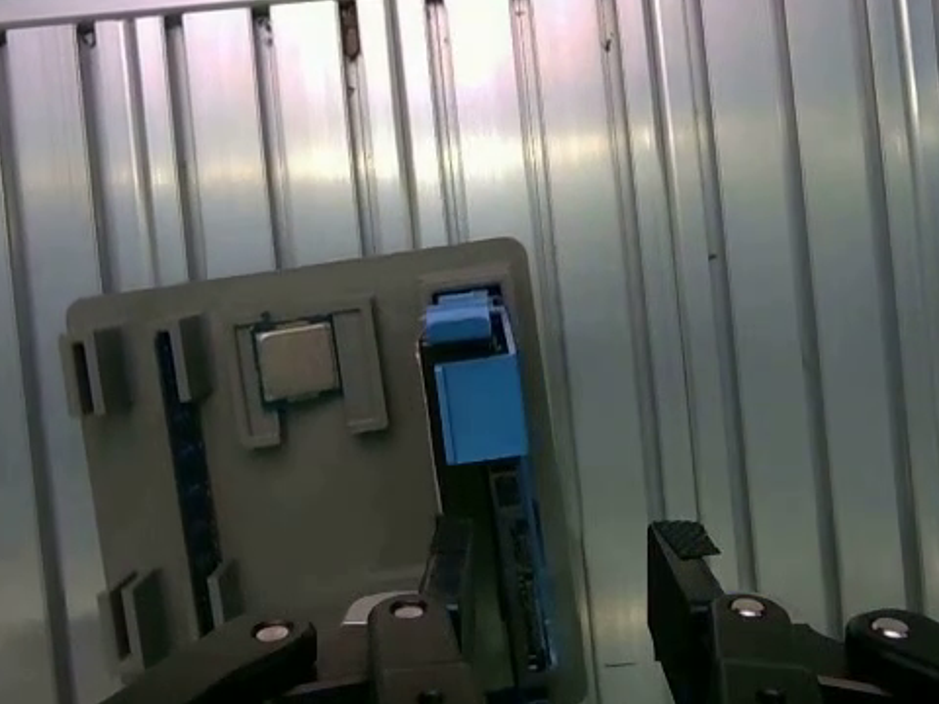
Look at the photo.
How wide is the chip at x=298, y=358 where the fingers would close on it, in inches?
1.3
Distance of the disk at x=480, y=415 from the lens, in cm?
19.8
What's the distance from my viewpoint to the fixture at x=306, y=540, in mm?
348
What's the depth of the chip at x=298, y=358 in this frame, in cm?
33.8
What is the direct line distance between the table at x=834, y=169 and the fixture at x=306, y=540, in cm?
29.9
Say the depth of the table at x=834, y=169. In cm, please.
36.7
